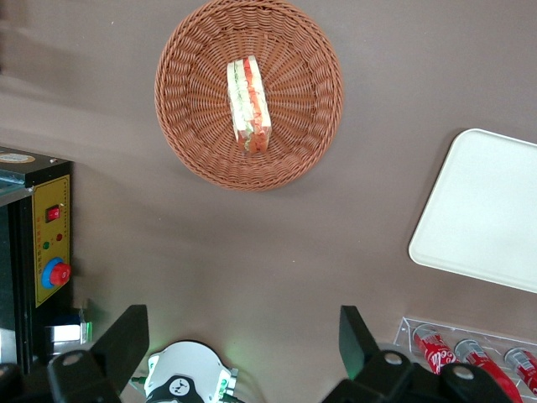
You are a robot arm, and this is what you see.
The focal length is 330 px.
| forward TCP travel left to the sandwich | 32.1 centimeters |
